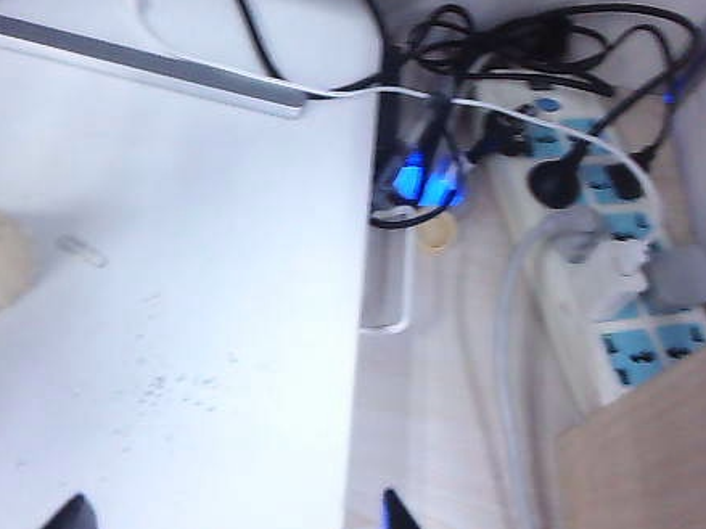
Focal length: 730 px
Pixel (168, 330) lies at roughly 372 millimeters from the camera.
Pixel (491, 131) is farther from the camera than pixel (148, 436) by 169 millimeters.
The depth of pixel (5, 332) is 353 millimeters.
